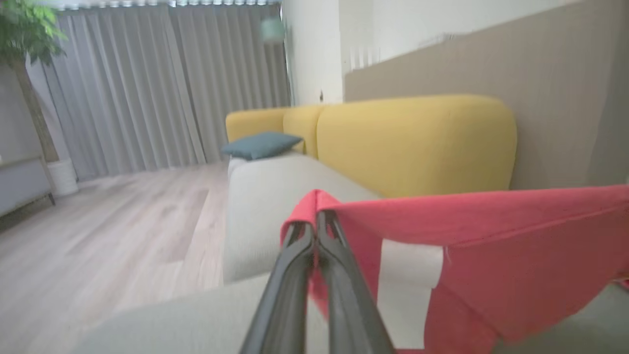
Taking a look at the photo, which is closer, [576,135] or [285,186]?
[576,135]

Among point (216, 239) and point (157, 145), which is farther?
point (157, 145)

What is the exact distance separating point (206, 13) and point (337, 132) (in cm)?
305.8

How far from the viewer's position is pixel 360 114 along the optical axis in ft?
3.545

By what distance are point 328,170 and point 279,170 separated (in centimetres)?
25.8

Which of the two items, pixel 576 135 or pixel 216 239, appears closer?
pixel 576 135

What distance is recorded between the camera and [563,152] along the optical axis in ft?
2.044

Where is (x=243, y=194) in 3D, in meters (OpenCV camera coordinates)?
(-0.294, 0.031, 0.988)

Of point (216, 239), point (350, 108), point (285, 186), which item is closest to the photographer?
point (285, 186)

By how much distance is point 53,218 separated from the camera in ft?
6.140

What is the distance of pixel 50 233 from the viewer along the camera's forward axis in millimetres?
1597

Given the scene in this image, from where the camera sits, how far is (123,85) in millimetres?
2976

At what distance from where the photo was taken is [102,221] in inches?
68.20

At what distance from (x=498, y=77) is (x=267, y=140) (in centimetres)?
140.8

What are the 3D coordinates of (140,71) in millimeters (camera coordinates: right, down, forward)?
(-2232, -1494, 2991)

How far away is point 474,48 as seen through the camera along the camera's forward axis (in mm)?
813

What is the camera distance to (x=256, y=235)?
0.672 metres

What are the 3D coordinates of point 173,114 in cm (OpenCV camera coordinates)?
(-192.7, -99.3, 323.6)

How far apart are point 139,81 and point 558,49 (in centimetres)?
391.3

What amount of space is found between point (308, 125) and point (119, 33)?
296.1cm

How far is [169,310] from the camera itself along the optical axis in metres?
0.416

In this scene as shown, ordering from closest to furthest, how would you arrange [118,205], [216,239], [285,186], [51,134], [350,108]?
[285,186] → [350,108] → [216,239] → [118,205] → [51,134]

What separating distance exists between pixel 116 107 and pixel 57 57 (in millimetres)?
806
